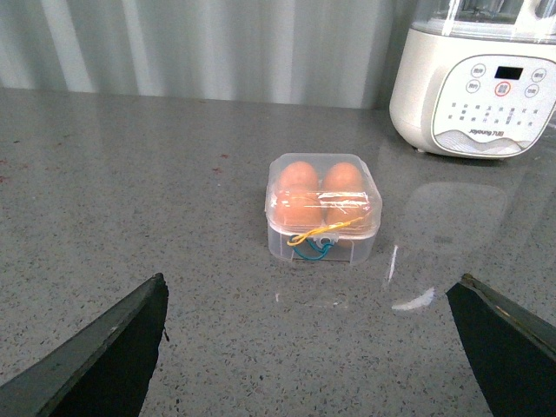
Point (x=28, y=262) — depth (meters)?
about 0.289 metres
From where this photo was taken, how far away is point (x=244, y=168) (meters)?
about 0.460 metres
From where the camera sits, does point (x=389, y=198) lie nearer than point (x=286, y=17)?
yep
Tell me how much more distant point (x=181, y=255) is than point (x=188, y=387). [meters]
about 0.100 metres
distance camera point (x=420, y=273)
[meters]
about 0.300 metres
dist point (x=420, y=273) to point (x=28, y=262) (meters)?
about 0.334 metres
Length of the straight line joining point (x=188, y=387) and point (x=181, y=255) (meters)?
about 0.125 metres
